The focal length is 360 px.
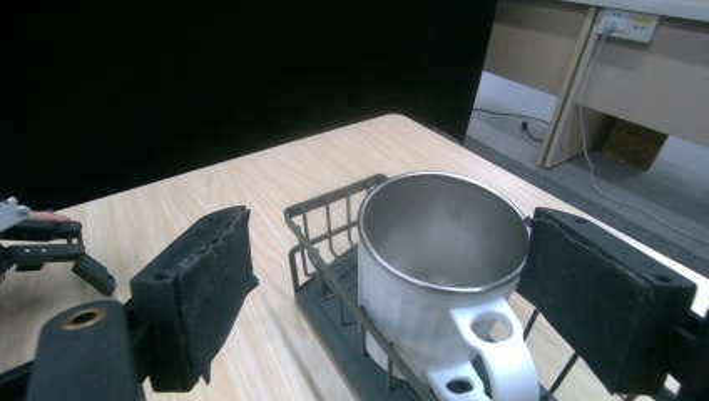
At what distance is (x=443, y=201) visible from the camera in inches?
8.90

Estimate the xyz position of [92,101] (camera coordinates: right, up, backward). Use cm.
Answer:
(-56.3, 21.4, -77.8)

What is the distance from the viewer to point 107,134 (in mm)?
829

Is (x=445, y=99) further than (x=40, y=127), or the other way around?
(x=445, y=99)

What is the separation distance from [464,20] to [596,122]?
34.79 inches

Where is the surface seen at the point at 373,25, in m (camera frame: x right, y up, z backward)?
(0.059, 0.520, -1.081)

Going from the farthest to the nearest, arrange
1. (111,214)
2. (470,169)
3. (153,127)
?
1. (153,127)
2. (470,169)
3. (111,214)

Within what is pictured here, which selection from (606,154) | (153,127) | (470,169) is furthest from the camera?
(606,154)

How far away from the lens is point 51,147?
2.568ft

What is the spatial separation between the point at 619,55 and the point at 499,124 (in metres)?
0.779

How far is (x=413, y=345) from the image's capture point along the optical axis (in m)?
0.185

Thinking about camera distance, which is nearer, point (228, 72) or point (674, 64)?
point (228, 72)

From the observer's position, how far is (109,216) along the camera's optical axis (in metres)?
0.427

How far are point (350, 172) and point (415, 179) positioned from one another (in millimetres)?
284

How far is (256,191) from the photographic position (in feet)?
1.519

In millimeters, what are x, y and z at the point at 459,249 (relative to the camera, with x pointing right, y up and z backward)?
(68, -32, -235)

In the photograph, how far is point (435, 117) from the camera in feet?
4.824

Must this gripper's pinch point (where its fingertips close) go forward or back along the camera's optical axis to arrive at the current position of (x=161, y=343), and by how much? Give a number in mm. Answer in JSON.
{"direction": "back", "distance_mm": 49}

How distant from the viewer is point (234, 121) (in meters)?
0.984

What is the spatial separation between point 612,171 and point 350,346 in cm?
190.0

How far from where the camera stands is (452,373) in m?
0.196

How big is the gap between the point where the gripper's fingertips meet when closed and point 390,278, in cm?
5.9

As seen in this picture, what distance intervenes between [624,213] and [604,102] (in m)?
0.454

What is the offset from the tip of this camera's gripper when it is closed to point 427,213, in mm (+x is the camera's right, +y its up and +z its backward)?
(38, -2, -120)

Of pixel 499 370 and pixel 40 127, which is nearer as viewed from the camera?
pixel 499 370

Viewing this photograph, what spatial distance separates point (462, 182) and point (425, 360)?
101 mm

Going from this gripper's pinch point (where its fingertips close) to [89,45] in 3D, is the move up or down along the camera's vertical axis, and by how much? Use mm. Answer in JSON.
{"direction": "up", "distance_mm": 314}
